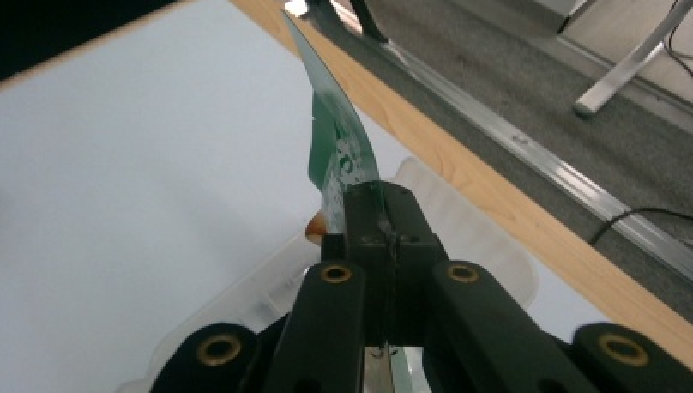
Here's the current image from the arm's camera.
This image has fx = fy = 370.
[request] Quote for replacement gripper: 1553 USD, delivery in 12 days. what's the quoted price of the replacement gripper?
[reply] The replacement gripper is quoted at 1553 USD.
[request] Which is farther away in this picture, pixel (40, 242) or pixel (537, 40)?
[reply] pixel (537, 40)
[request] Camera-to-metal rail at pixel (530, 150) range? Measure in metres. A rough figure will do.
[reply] 1.2
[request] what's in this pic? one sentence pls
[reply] A black gripper is holding a thin, green and clear packet above a translucent plastic container on a white table.
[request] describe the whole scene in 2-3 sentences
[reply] A wrist-view shot shows black gripper jaws closed on a thin green packet, with a translucent plastic container underneath. The container sits on a white tabletop with a wood-coloured edge. Beyond the table there's grey carpet, a metal rail and a dark cable.
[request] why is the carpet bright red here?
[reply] It isn't red, the carpet is grey.
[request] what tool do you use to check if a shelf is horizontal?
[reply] A spirit level
